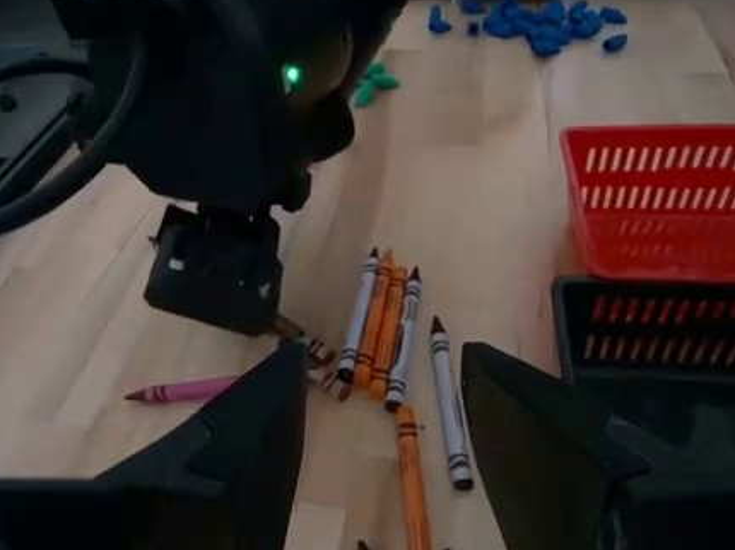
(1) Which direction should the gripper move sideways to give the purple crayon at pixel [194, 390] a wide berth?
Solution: Right.
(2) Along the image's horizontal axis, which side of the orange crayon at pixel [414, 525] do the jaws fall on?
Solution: Left.
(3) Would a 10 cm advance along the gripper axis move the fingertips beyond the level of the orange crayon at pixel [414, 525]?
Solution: Yes.
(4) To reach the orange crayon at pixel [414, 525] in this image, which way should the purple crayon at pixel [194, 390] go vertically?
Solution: Down.
